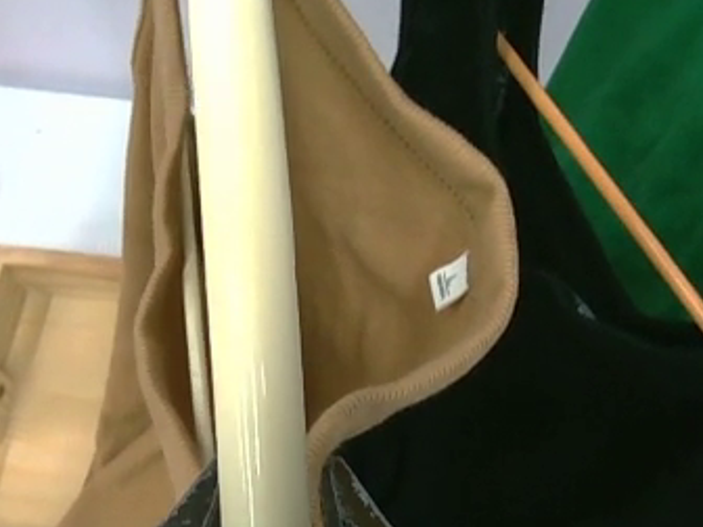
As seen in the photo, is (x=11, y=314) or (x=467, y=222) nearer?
(x=467, y=222)

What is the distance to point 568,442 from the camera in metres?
0.276

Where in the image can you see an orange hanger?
(645, 247)

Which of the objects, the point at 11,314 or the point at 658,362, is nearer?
the point at 658,362

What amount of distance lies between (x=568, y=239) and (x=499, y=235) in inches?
3.51

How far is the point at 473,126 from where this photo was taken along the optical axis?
257 millimetres

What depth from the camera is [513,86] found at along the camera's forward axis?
255 mm

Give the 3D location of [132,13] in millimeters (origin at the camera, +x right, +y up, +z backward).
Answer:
(-175, 198, -668)

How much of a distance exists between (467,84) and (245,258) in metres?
0.167

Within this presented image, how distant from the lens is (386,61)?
67.6 centimetres

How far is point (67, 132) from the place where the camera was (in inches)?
28.64

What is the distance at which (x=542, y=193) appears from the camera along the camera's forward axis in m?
0.263

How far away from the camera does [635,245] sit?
270 millimetres

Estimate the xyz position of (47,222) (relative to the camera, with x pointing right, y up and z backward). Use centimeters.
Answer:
(-25.7, 3.4, -68.3)

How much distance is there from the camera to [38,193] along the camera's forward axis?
69.7cm

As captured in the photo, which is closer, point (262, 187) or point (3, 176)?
point (262, 187)

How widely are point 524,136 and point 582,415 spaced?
9.0cm

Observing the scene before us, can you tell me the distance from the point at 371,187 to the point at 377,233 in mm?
11
